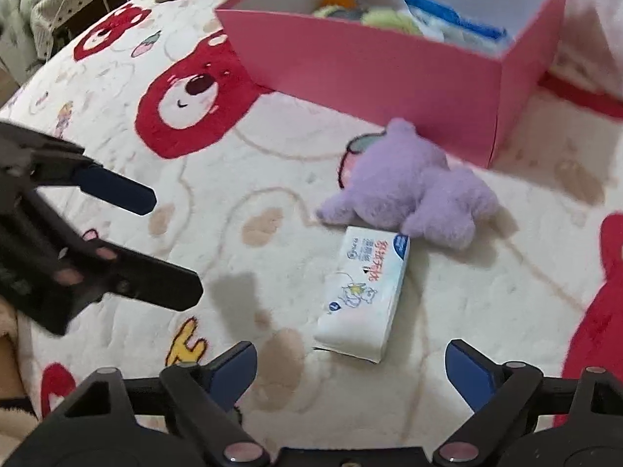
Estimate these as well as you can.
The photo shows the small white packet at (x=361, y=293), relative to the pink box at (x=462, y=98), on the left.
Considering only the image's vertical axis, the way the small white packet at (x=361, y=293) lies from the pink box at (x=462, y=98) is down.
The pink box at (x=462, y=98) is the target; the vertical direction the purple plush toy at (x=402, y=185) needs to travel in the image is up.
